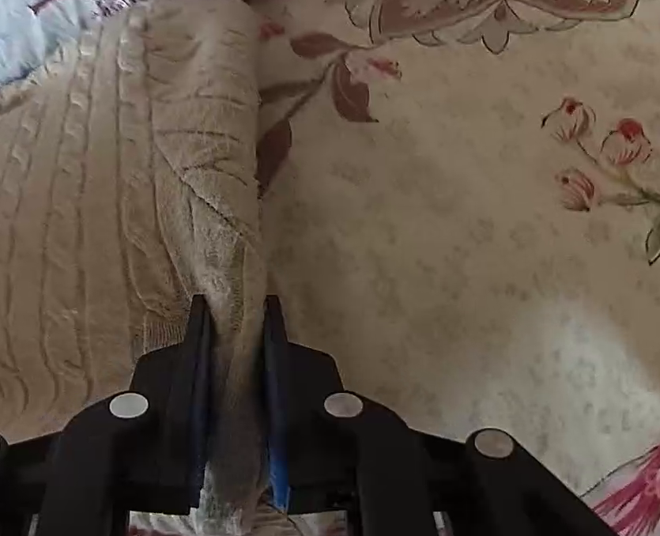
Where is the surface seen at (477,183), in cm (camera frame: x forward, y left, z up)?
(13.8, -4.4, 2.4)

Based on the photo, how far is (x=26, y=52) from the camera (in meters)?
0.211

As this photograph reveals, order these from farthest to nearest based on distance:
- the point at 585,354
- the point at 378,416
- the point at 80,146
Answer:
the point at 80,146 > the point at 585,354 > the point at 378,416

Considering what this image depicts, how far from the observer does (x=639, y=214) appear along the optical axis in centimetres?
11.5

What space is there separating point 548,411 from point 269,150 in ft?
0.429

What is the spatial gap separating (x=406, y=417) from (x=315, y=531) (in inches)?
1.45

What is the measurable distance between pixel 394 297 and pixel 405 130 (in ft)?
0.191

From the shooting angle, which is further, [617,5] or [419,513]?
[617,5]

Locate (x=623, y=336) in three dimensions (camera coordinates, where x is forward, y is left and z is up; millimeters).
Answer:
(104, -73, -19)

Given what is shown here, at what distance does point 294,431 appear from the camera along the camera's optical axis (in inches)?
3.13

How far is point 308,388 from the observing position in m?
0.089

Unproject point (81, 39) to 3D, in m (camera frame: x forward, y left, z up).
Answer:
(0.202, 0.123, 0.114)

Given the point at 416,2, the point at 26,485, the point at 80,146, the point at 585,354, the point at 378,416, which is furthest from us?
the point at 416,2

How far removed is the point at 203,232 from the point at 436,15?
132mm

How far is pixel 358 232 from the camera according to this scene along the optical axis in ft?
0.481

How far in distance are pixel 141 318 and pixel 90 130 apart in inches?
3.12

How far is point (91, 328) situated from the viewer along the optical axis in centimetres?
12.9

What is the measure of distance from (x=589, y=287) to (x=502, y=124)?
6.0 centimetres

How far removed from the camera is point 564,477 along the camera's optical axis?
9.6cm

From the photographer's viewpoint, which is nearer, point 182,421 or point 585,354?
point 182,421

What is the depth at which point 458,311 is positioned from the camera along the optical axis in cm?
12.4

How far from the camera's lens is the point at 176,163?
0.135 m

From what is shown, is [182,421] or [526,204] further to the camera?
[526,204]
